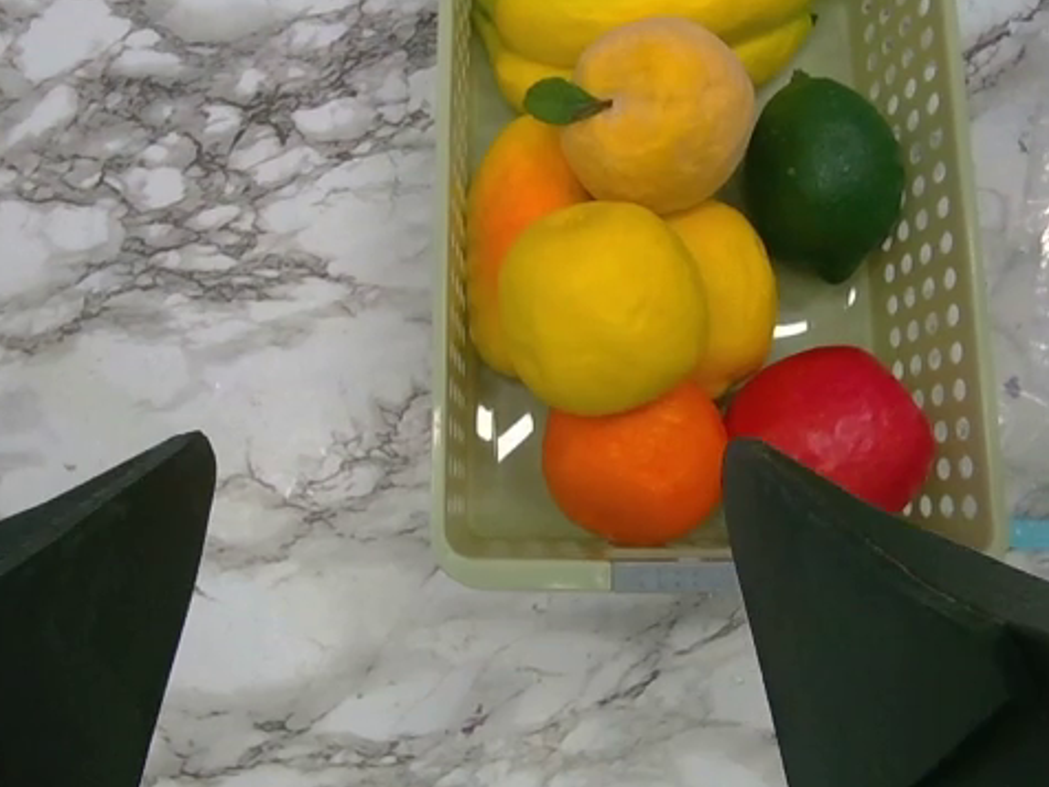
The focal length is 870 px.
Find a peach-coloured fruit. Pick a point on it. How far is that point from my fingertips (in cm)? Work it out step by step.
Where the fingertips would meet: at (466, 455), depth ≈ 14.9 cm
Peach-coloured fruit: at (671, 115), depth ≈ 31.7 cm
Ahead = object depth − fingertip depth = 31.7 − 14.9 = 16.8 cm
Right of the fingertips ≈ 6.8 cm
Down from the fingertips ≈ -10.3 cm
Straight-line distance = √(ahead² + right² + down²) = √(16.8² + 6.8² + (-10.3)²) = 20.8 cm
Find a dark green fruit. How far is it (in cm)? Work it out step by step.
Position in the image: (823, 177)
Opposite edges: (787, 261), (863, 94)
Size in the image = √((863 − 787)² + (261 − 94)²) = 183 px
True size ≈ 7.6 cm
Depth = focal length × true size / size in the image = 870 × 7.6 / 183 = 36.1 cm
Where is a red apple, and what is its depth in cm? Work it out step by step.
Position in the image: (834, 424)
Opposite edges: (759, 377), (932, 458)
Size in the image = √((932 − 759)² + (458 − 377)²) = 191 px
True size ≈ 7.2 cm
Depth = focal length × true size / size in the image = 870 × 7.2 / 191 = 32.8 cm
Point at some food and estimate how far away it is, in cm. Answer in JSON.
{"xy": [642, 248], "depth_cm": 29.5}
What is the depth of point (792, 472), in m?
0.123
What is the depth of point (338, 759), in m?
0.374
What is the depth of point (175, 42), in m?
0.437
